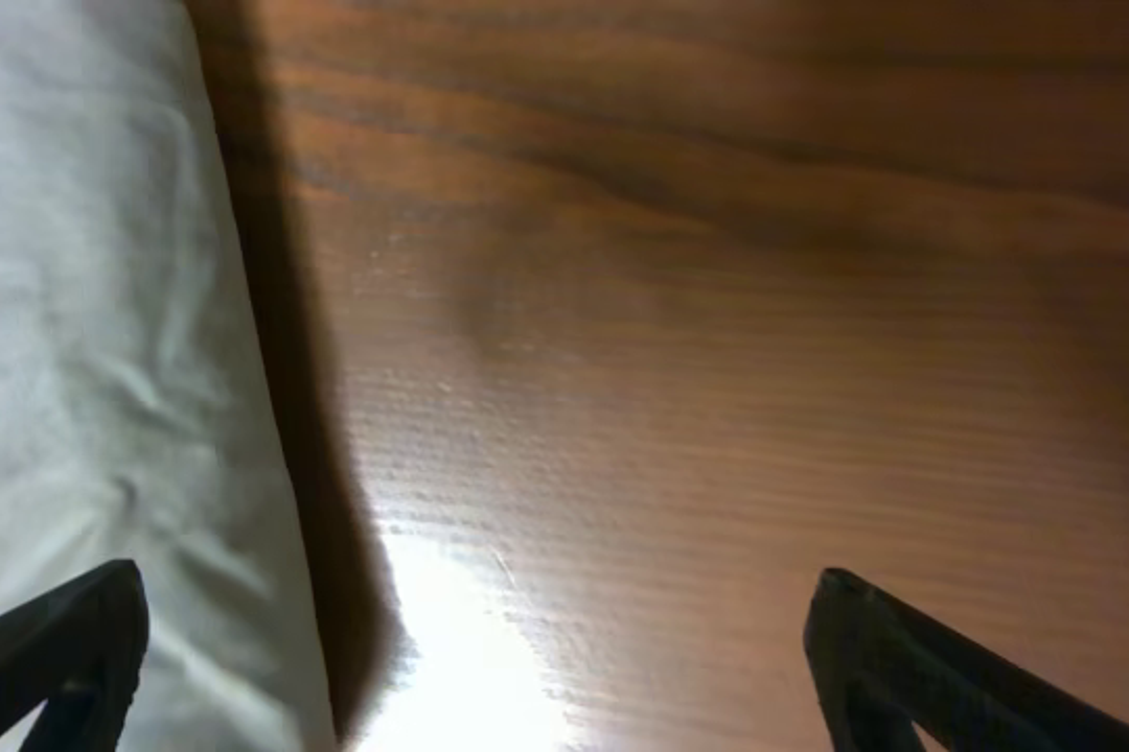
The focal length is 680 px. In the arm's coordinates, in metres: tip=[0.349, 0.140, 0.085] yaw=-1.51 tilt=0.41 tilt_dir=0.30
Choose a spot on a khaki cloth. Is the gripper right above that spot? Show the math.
Khaki cloth: at (3, 314)
Spot straight below the gripper: (513, 488)
Offset right in the image ≈ -0.144 m
Offset up in the image ≈ 0.049 m
Image right, in the arm's axes = (cos(yaw), sin(yaw)) = (cos(-1.51), sin(-1.51)) = (0.061, -0.998)
Image up, in the arm's axes = (-sin(yaw), cos(yaw)) = (0.998, 0.061)
Move = offset right × image right + offset up × image up = -0.144 × (0.061, -0.998) + 0.049 × (0.998, 0.061) = (0.040, 0.147) m
Goal = tip + move = (0.349, 0.140) + (0.040, 0.147) = (0.389, 0.287) m
Distance to move = √(0.040² + 0.147²) = 0.152 m
Lined up (within 0.02 m)? 0.152 ≥ 0.02, so no
